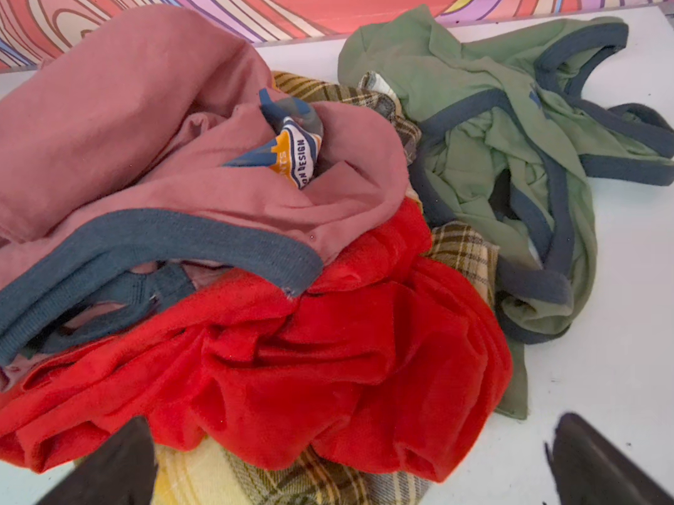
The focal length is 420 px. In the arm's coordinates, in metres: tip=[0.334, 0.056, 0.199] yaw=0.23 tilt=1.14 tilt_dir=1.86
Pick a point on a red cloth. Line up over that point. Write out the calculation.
Red cloth: pixel (368, 369)
Where the gripper would land: (385, 502)
Error right in the image: about -0.002 m
Error up in the image: about 0.045 m
Image right, in the arm's axes = (cos(yaw), sin(yaw)) = (cos(0.23), sin(0.23)) = (0.974, 0.228)
Image up, in the arm's axes = (-sin(yaw), cos(yaw)) = (-0.228, 0.974)
Move = error right * image right + error up * image up = -0.002 * (0.974, 0.228) + 0.045 * (-0.228, 0.974) = (-0.012, 0.043) m
Target = tip + move = (0.334, 0.056) + (-0.012, 0.043) = (0.322, 0.099) m
Length of the move = sqrt((-0.012)^2 + 0.043^2) = 0.045 m
Already lined up (within 0.02 m)? 0.045 >= 0.02, so no
